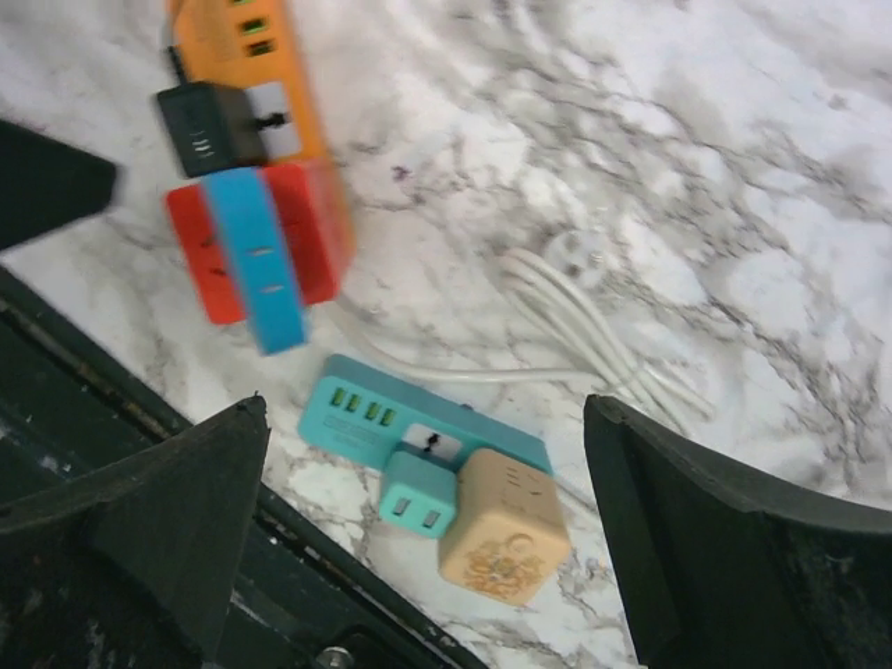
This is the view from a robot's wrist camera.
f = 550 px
Assuming identical actual sizes, which would cover fewer pixels: the orange power strip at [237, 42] or the blue plug block at [240, 201]? Return JSON.
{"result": "the orange power strip"}

Moving at the same steady speed straight from the camera, which could the gripper reach last, the orange power strip or the blue plug block at [240, 201]? Return JSON.
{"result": "the orange power strip"}

To put the black boxy adapter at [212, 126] at the image centre by sliding the object itself, should it move left or right? Return JSON.
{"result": "right"}

A caption banner slides in from one edge of the photo. From which edge, top or bottom, must it come to cover the blue plug block at [240, 201] before the orange power strip? Return JSON.
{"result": "bottom"}

